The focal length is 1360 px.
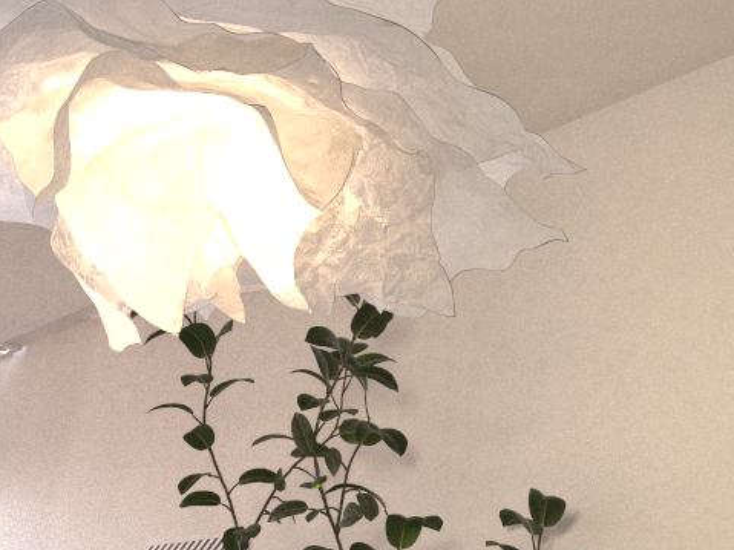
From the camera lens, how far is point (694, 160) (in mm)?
4892

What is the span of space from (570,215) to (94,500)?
3.64 metres

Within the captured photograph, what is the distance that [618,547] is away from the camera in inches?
179

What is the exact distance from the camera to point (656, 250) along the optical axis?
488 centimetres

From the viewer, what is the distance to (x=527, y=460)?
16.5ft

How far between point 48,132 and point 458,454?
372 centimetres

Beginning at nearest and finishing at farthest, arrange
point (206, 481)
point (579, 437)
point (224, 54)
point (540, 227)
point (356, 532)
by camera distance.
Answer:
1. point (224, 54)
2. point (540, 227)
3. point (579, 437)
4. point (356, 532)
5. point (206, 481)

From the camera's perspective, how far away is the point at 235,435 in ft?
21.9

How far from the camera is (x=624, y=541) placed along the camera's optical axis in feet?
14.9

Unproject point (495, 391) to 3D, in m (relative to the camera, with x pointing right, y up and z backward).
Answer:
(0.50, -0.45, -5.29)

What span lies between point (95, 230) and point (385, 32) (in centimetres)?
47

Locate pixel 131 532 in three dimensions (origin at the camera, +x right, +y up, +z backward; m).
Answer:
(-1.28, -1.39, -7.19)

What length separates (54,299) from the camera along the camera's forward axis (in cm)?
779

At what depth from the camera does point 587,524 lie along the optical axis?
4.68 m

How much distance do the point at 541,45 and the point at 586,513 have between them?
1.67m

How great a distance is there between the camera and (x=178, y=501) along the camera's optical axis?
22.6ft

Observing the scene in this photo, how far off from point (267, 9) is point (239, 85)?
207mm

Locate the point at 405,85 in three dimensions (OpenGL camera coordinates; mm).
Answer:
(52, 259, -1922)

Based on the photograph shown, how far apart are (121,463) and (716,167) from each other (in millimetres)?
4005

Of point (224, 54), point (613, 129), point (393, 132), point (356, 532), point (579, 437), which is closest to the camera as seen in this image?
point (224, 54)

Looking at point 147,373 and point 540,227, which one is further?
point 147,373

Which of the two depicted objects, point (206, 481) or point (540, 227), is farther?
point (206, 481)
